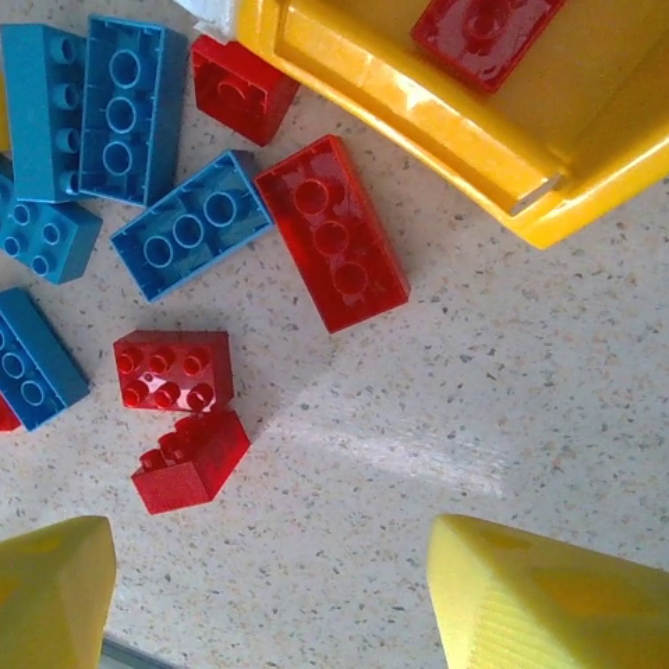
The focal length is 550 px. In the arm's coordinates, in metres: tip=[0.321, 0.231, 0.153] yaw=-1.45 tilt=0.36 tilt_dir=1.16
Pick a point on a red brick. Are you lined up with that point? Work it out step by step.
Red brick: pixel (485, 28)
Going straight down, the gripper lands at: (373, 332)
Gap right in the image: about 0.033 m
Gap up in the image: about 0.102 m
Image right, in the arm's axes = (cos(yaw), sin(yaw)) = (cos(-1.45), sin(-1.45)) = (0.121, -0.993)
Image up, in the arm's axes = (-sin(yaw), cos(yaw)) = (0.993, 0.121)
Move = gap right * image right + gap up * image up = 0.033 * (0.121, -0.993) + 0.102 * (0.993, 0.121) = (0.105, -0.020) m
Goal = tip + move = (0.321, 0.231) + (0.105, -0.020) = (0.426, 0.211) m
Distance to move = sqrt(0.105^2 + (-0.020)^2) = 0.107 m
Lined up (within 0.02 m)? 0.107 >= 0.02, so no
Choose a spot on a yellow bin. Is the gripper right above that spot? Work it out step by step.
Yellow bin: pixel (413, 119)
Going straight down, the gripper lands at: (373, 332)
Gap right in the image: about 0.013 m
Gap up in the image: about 0.077 m
Image right, in the arm's axes = (cos(yaw), sin(yaw)) = (cos(-1.45), sin(-1.45)) = (0.121, -0.993)
Image up, in the arm's axes = (-sin(yaw), cos(yaw)) = (0.993, 0.121)
Move = gap right * image right + gap up * image up = 0.013 * (0.121, -0.993) + 0.077 * (0.993, 0.121) = (0.078, -0.004) m
Goal = tip + move = (0.321, 0.231) + (0.078, -0.004) = (0.399, 0.227) m
Distance to move = sqrt(0.078^2 + (-0.004)^2) = 0.078 m
Lined up (within 0.02 m)? 0.078 >= 0.02, so no
